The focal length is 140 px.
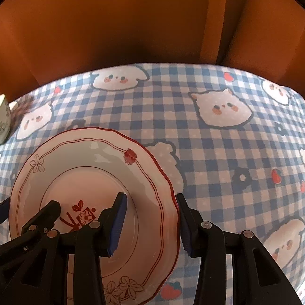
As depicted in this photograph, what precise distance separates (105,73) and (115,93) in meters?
0.07

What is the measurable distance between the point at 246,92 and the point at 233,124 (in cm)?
10.2

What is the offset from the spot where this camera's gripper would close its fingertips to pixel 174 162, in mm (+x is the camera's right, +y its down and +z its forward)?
(27, -33, 34)

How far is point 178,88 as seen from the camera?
0.712ft

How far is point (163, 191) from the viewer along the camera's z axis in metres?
0.10

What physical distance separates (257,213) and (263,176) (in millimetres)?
50

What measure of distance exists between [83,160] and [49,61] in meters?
0.26

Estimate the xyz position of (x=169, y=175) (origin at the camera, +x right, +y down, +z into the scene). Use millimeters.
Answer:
(18, 25, 155)

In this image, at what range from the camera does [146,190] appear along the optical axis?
0.11 m

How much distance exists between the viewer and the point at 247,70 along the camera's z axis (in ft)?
0.75

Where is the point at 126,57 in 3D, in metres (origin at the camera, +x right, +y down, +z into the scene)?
(-0.049, -0.184, 0.233)

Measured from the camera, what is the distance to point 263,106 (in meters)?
0.20

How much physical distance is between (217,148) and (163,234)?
0.407ft

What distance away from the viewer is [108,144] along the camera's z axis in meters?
0.12

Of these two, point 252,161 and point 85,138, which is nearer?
point 85,138

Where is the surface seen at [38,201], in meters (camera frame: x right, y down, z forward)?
(-0.126, 0.052, 0.116)

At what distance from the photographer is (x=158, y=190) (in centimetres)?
10.2

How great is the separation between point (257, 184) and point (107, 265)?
190mm

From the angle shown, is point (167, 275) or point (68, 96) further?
point (68, 96)

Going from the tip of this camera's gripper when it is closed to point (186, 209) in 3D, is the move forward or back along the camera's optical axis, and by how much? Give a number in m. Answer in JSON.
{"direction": "back", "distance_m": 0.037}

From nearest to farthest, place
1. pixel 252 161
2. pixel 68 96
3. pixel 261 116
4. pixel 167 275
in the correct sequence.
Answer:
pixel 167 275 < pixel 252 161 < pixel 261 116 < pixel 68 96

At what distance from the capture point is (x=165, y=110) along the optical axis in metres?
0.20

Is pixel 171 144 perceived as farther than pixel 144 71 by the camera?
No

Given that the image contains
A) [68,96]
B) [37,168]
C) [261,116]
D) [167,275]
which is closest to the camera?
[167,275]

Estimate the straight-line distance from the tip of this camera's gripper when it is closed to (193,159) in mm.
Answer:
70

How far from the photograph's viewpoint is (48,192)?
0.404ft

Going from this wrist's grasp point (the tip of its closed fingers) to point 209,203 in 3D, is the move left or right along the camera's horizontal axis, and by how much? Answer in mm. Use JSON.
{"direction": "right", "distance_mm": 63}
